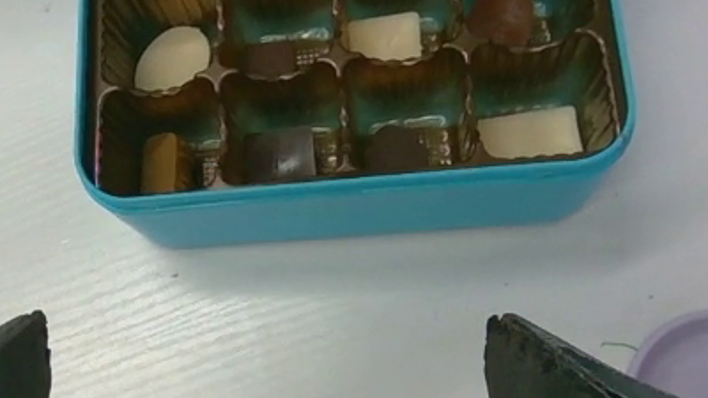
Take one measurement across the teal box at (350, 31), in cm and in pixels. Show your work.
Actual size ≈ 18.5 cm
Edges: (80, 31), (622, 31)
Size in pixels = 622 - 80 = 542 px
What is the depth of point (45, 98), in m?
0.342
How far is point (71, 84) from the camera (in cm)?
34.3
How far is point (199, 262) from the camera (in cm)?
30.6
